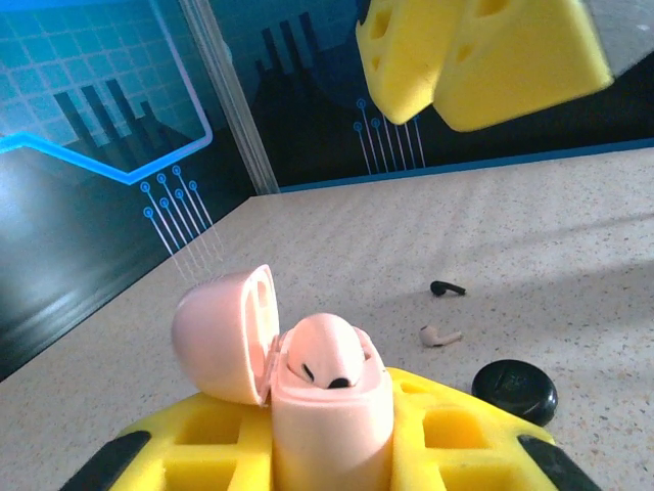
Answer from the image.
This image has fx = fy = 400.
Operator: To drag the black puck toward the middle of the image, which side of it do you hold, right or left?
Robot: Left
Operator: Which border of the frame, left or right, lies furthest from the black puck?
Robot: Left
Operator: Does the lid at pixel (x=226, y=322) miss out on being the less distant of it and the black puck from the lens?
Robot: No
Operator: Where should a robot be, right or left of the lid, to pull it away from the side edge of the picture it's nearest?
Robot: Right
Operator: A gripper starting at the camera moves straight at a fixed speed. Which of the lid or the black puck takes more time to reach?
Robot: The black puck
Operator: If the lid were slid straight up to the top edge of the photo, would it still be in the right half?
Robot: No
